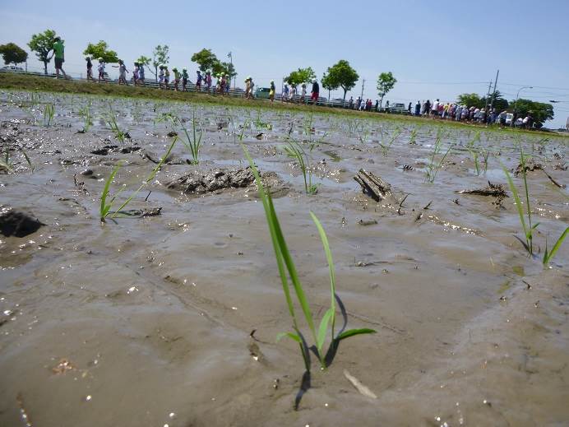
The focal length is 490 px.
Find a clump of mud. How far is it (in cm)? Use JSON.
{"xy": [220, 180], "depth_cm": 92.5}
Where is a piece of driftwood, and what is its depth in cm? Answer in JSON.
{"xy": [488, 191], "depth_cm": 95.2}
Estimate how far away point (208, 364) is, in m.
0.622
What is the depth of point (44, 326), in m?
0.639
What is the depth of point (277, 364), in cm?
62.8
